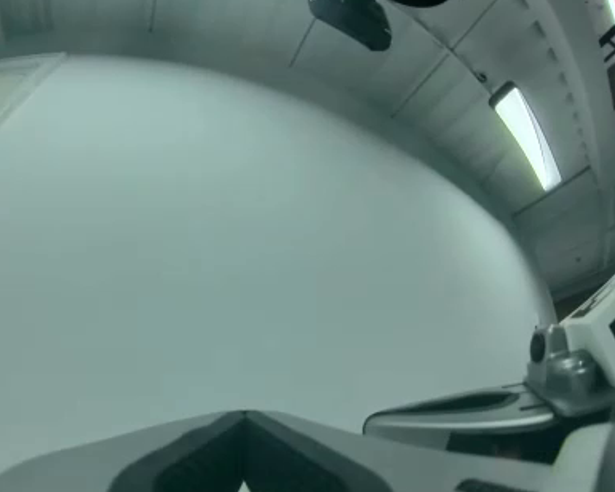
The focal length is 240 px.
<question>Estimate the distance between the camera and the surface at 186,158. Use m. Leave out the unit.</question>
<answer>0.335</answer>
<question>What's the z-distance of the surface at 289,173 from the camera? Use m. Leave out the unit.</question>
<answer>0.425</answer>
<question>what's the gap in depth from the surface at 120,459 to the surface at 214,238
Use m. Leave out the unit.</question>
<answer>0.265</answer>
